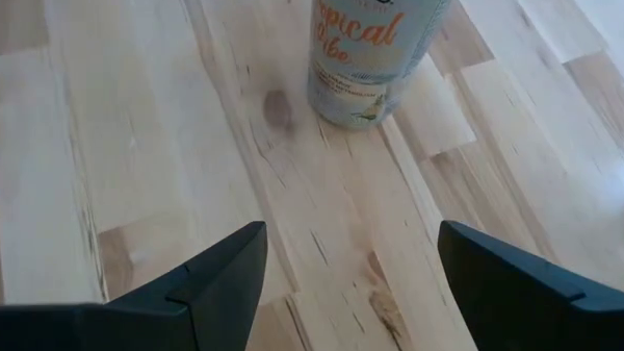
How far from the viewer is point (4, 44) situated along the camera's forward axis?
211mm

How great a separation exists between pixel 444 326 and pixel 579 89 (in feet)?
0.613

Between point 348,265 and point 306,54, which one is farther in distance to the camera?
point 306,54

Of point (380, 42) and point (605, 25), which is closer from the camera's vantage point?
point (380, 42)

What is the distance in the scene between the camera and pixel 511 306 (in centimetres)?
6.9

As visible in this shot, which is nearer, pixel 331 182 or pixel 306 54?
pixel 331 182

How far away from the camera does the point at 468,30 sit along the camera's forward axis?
233mm

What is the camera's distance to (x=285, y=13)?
0.755 ft

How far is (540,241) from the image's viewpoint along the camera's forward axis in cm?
18.7

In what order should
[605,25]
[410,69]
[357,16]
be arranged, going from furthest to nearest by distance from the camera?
[605,25] → [410,69] → [357,16]

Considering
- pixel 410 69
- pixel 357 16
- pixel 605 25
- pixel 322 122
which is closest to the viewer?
pixel 357 16

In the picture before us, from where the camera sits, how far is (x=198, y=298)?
2.43 inches

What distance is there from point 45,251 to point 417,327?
7.61 inches

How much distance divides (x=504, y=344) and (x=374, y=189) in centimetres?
12.4

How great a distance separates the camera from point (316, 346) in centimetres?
16.5

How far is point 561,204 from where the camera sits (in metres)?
0.195

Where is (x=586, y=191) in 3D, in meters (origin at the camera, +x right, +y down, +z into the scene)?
(0.168, 0.010, 0.198)

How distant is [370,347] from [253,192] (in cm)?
10.1

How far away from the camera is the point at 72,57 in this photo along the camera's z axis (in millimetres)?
211

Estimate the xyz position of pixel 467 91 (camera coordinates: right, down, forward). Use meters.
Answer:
(0.102, -0.055, 0.217)

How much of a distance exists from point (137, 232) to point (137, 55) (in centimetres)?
11.2

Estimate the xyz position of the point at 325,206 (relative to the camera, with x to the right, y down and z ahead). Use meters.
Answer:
(0.008, 0.017, 0.188)

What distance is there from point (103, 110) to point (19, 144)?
0.152 feet
